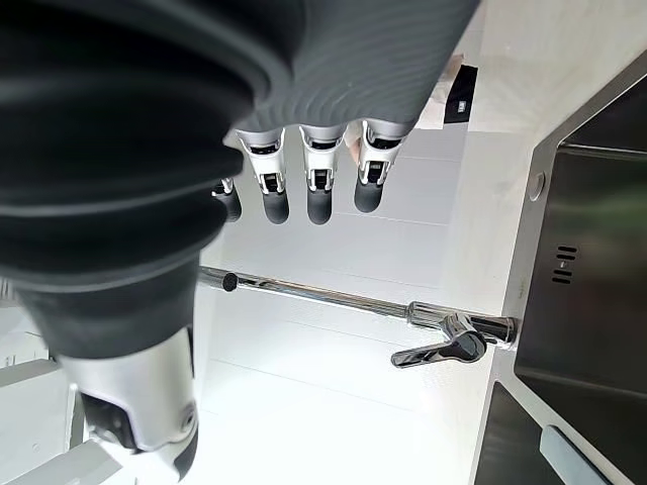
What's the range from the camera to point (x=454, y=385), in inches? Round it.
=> 28 in.
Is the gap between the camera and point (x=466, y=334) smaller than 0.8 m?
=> Yes.
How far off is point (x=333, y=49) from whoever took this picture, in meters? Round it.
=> 0.07 m.
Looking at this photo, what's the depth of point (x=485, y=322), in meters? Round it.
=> 0.44 m.
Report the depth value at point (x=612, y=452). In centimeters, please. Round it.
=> 24 cm.
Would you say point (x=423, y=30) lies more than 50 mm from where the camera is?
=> Yes.
